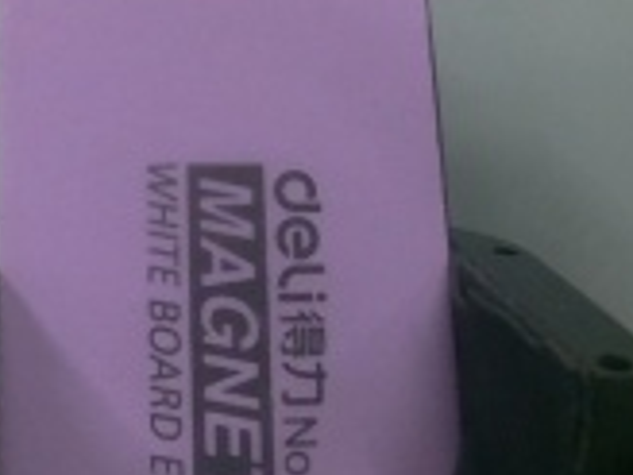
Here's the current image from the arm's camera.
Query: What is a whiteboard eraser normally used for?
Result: Wiping marker off whiteboards
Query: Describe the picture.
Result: A purple item printed with dark sideways text fills much of the view, with a dark gripper-like part at the lower right and a plain grey-green background.
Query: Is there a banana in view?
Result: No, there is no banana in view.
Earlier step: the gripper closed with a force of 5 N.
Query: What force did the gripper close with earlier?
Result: It closed with a force of 5 N.
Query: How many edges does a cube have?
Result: Twelve edges
Query: camera to the point at 522,179 distance pls
In cm, please.
Result: about 15.7 cm
